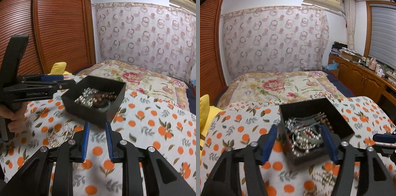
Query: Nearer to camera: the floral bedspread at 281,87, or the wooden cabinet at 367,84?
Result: The floral bedspread.
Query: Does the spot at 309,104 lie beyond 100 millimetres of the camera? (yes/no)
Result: Yes.
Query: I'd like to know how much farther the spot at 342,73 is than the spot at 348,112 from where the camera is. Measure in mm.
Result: Approx. 1412 millimetres.
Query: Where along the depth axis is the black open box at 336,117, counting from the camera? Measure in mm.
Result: Approx. 210 millimetres.
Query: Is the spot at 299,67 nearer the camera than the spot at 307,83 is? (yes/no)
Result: No.
